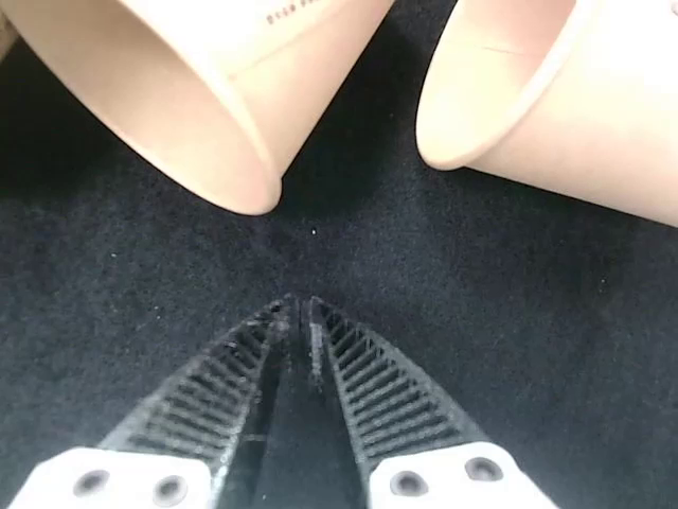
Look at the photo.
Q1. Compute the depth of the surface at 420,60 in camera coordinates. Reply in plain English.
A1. In camera coordinates, the surface at 420,60 has a depth of 15.8 cm.

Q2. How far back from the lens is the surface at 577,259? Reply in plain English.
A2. The distance from the camera to the surface at 577,259 is 15.7 cm.

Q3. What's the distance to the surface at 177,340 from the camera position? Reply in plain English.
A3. The surface at 177,340 has a depth from the camera of 13.2 cm.

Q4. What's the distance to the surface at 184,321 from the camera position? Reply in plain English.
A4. The distance from the camera to the surface at 184,321 is 13.3 cm.

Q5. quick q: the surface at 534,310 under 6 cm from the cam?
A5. No.

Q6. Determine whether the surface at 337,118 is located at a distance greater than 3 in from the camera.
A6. Yes.

